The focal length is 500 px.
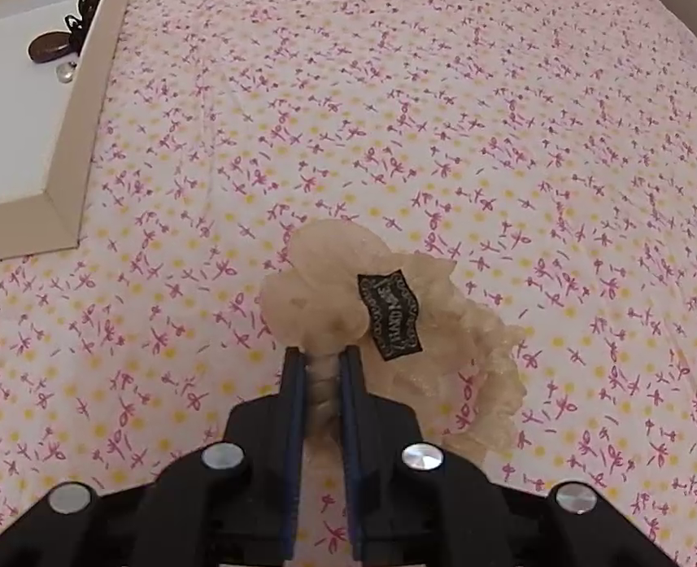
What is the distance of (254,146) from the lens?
207mm

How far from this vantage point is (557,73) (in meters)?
0.244

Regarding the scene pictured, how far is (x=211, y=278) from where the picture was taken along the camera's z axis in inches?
6.82

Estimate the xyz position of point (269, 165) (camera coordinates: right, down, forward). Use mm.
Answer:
(-33, -49, 202)

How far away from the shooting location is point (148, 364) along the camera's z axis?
15.6 centimetres

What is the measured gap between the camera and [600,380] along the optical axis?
157 millimetres

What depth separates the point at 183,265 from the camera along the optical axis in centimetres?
17.5

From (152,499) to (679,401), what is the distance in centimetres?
17.3

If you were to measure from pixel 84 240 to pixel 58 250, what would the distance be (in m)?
0.012

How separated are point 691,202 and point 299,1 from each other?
9.90 inches

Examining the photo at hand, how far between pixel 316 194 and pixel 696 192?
0.612 ft

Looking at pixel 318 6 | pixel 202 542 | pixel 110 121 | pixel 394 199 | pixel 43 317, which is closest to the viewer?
pixel 202 542

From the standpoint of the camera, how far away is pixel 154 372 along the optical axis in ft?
0.507

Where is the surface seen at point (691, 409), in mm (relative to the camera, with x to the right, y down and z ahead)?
(126, 50, 149)

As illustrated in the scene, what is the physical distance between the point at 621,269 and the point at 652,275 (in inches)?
0.61

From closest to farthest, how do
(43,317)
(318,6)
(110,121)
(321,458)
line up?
(321,458), (43,317), (110,121), (318,6)

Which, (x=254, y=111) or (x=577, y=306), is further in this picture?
(x=254, y=111)

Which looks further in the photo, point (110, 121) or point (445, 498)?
point (110, 121)

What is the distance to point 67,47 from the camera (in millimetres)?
239

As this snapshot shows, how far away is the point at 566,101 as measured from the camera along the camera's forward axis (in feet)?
0.758

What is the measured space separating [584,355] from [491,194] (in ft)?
0.248

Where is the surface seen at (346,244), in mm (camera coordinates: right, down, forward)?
(0, -12, 149)

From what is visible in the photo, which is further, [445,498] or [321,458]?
[321,458]
